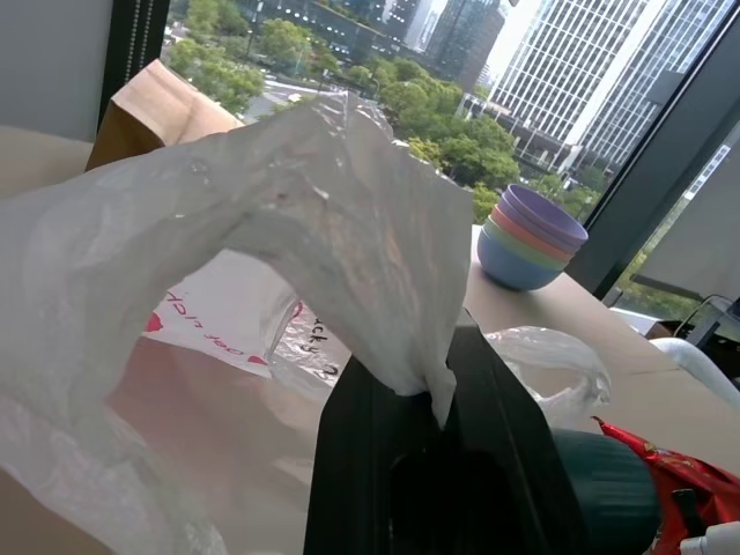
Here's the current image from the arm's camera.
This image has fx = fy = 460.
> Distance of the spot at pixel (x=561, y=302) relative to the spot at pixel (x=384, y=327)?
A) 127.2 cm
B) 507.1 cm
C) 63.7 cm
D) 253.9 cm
C
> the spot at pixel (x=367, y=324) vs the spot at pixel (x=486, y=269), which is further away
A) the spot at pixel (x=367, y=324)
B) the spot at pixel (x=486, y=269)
B
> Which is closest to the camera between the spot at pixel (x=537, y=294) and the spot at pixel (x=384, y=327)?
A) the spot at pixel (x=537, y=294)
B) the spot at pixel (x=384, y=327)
B
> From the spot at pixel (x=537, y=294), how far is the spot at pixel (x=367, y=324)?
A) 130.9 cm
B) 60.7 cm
B
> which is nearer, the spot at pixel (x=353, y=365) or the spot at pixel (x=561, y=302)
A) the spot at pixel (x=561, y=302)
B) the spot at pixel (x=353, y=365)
B
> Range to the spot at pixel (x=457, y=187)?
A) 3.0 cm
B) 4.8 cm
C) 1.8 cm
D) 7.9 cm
D
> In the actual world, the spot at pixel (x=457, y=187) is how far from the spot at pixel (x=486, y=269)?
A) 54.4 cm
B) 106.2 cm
A
